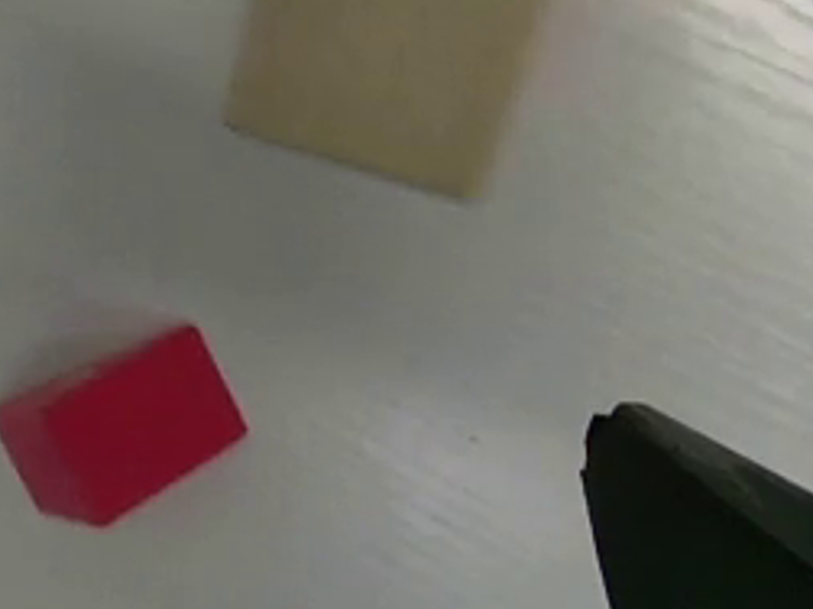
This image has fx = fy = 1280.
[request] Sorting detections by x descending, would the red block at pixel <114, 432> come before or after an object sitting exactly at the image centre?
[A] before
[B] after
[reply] B
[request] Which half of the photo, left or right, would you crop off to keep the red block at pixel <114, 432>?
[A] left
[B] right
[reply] B
